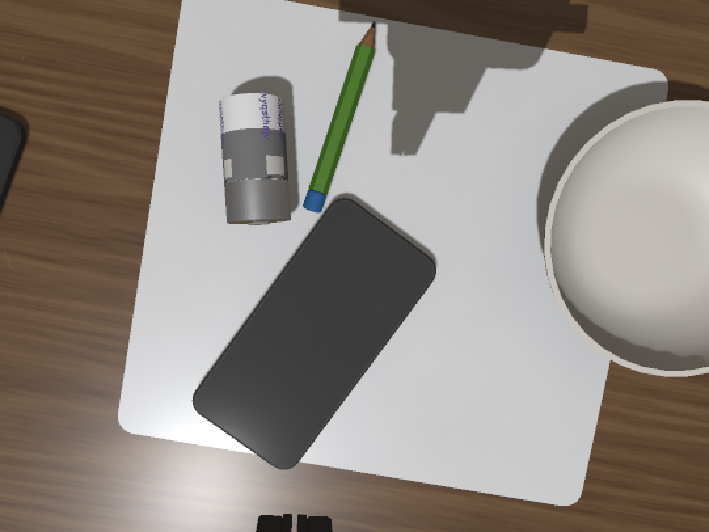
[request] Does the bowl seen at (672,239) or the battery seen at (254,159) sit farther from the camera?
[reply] bowl
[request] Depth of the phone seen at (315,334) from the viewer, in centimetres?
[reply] 28.9
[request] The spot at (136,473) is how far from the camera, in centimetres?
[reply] 29.1
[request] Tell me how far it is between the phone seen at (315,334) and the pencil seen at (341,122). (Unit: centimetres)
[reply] 11.3
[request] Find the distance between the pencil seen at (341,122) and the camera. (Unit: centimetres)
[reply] 28.5
